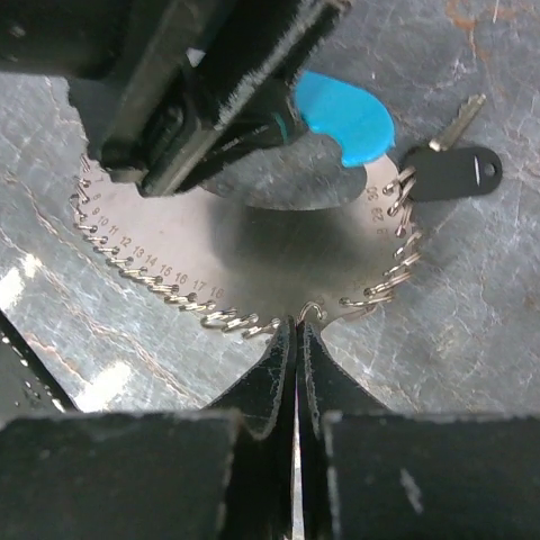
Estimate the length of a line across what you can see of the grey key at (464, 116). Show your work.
Real span ~ 3.2 cm
Edges: (434, 150), (484, 95)
Span in the image = sqrt((484 - 434)**2 + (150 - 95)**2) = 74 px
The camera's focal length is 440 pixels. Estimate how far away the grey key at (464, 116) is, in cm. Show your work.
Depth = focal length * real span / span in the image = 440 * 3.2 / 74 = 19.0 cm
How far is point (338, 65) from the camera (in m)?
0.212
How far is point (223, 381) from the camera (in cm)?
24.0
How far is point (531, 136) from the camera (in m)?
0.195
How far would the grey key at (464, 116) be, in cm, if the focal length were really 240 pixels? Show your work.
Depth = focal length * real span / span in the image = 240 * 3.2 / 74 = 10.4 cm
